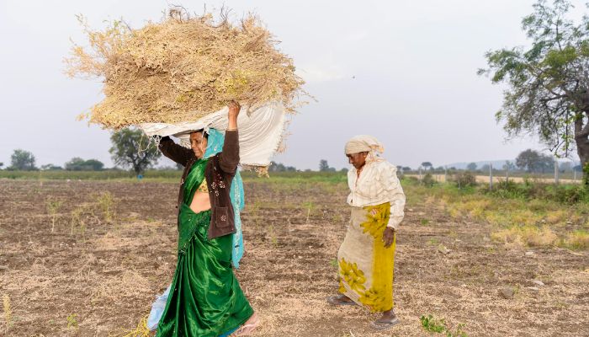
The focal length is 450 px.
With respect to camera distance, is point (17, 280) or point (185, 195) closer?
point (185, 195)

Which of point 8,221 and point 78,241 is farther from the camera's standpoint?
point 8,221

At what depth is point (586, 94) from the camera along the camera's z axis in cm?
1652

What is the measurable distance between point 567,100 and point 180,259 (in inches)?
729

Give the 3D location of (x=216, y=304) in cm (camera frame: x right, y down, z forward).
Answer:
(-53, 92, 302)

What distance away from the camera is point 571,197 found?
14516mm

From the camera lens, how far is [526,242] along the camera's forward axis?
7340 millimetres

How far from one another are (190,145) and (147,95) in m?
0.51

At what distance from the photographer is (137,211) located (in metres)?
12.1

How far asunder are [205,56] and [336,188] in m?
21.4

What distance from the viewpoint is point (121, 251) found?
650 centimetres

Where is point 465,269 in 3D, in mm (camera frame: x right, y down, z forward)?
(2148, 1261, 5617)

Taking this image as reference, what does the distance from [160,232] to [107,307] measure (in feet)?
14.0

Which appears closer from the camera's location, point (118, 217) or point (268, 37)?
point (268, 37)

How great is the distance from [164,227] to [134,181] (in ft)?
98.3

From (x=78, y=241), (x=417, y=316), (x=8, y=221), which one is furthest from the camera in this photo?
(x=8, y=221)

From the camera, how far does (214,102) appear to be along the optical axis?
124 inches

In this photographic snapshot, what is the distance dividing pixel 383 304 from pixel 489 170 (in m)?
18.7

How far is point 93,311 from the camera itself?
3.99m

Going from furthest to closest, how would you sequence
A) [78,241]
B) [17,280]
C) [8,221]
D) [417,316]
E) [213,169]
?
[8,221]
[78,241]
[17,280]
[417,316]
[213,169]

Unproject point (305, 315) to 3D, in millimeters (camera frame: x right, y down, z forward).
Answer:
(93, 1294, 3945)

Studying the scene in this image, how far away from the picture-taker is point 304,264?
579cm

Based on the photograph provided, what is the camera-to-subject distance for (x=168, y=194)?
19.8 m
